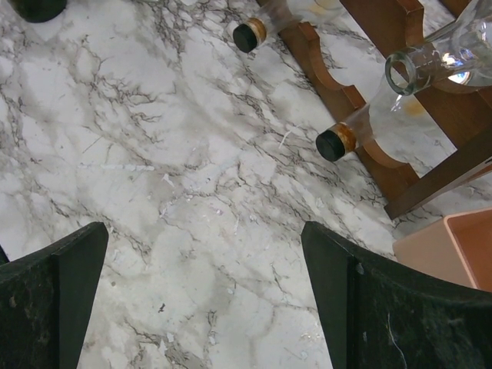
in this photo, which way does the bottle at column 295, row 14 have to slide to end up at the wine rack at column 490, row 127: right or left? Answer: right
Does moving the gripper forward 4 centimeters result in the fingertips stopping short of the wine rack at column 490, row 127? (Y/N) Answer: Y
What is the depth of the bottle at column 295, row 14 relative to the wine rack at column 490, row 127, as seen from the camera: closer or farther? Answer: farther
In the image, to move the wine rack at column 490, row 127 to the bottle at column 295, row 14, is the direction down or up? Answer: up
